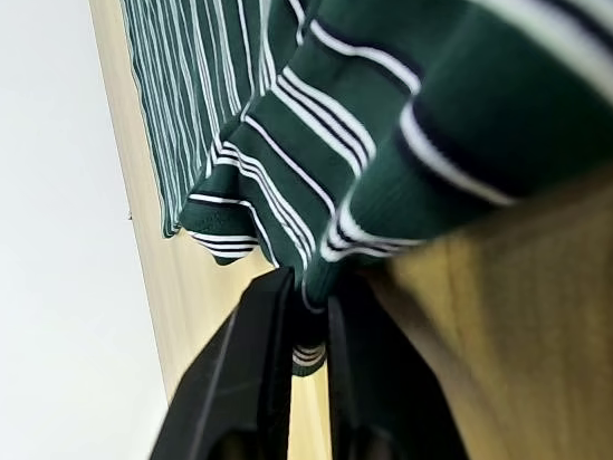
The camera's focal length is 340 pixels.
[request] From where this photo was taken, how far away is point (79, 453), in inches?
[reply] 24.6 in
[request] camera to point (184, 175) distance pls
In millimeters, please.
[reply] 226 mm
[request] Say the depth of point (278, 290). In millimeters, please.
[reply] 78 mm
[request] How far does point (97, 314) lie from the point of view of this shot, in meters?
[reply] 0.634 m
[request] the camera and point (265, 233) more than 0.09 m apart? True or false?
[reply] True
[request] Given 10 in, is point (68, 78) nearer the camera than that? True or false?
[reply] False
